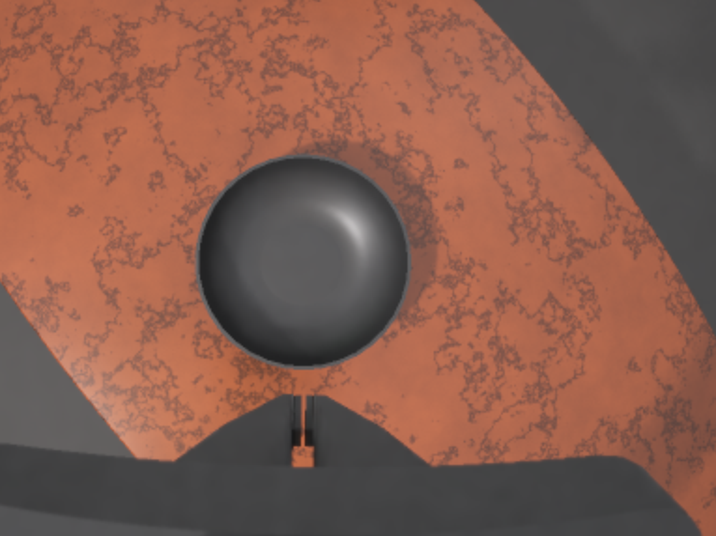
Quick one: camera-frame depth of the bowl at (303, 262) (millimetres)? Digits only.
472

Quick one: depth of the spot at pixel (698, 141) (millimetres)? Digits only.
1418

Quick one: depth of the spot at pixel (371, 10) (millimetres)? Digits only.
500

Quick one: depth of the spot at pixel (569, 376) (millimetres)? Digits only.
509

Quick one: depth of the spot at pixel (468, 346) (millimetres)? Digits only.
495

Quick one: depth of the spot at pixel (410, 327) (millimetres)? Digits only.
487

